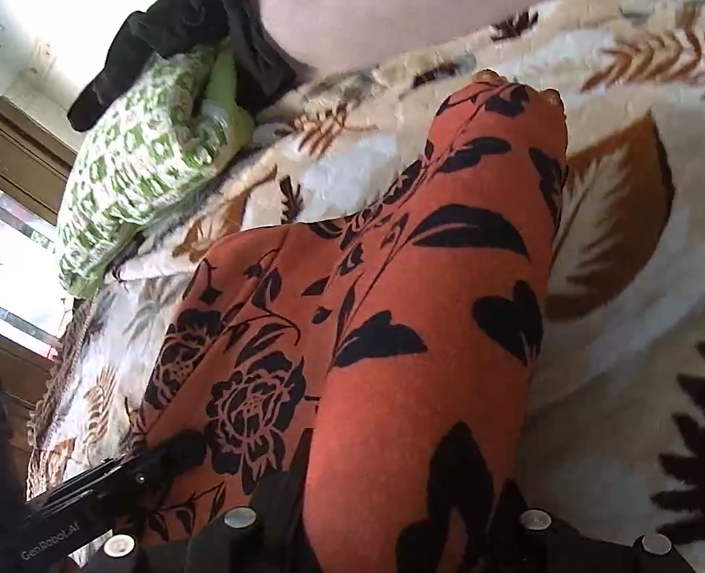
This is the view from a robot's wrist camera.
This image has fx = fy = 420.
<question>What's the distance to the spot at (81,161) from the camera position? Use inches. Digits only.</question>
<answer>22.2</answer>
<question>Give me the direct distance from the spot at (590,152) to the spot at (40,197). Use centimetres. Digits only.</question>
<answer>133.8</answer>
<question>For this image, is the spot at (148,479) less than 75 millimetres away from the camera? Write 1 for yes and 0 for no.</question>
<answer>0</answer>
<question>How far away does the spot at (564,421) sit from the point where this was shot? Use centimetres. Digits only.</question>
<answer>16.9</answer>
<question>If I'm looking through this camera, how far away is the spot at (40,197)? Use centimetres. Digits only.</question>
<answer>97.0</answer>
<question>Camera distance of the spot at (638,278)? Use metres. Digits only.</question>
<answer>0.179</answer>
